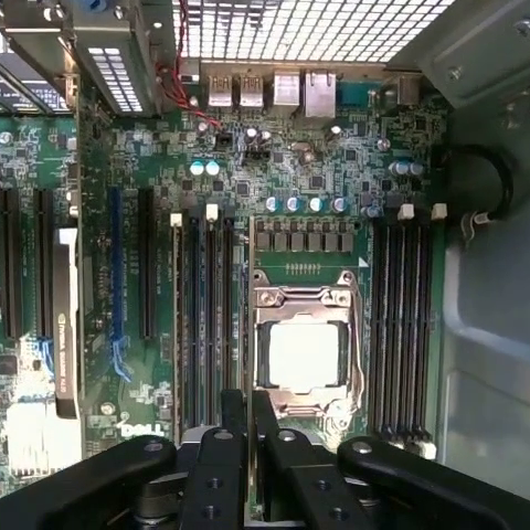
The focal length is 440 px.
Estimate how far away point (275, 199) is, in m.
0.258
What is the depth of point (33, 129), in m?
0.258
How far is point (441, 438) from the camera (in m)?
0.277
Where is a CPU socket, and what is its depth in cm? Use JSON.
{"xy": [307, 348], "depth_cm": 26.7}
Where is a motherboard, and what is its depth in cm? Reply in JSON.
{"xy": [165, 262], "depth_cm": 26.7}
